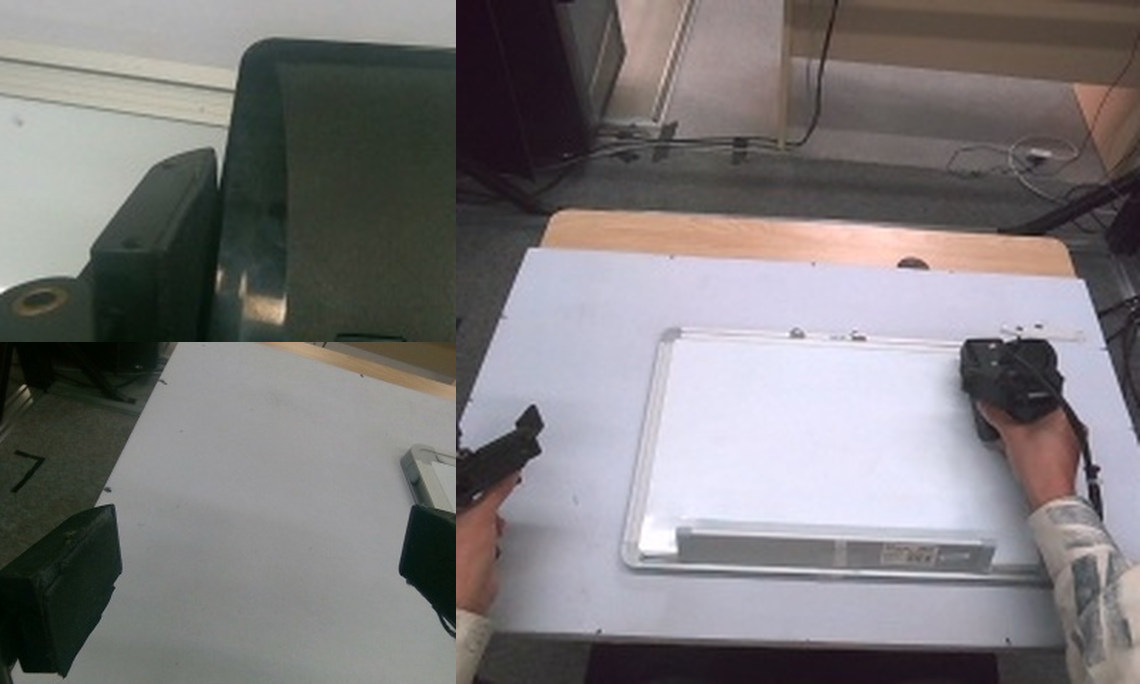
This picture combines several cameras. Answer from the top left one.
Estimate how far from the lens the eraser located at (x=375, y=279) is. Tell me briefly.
The range from the camera to the eraser located at (x=375, y=279) is 7.6 cm.
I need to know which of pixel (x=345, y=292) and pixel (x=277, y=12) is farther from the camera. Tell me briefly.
Looking at pixel (x=345, y=292) and pixel (x=277, y=12), the one further back is pixel (x=277, y=12).
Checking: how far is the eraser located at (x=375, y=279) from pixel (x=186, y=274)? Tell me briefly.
The estimated distance from pixel (x=186, y=274) to the eraser located at (x=375, y=279) is 2.5 cm.
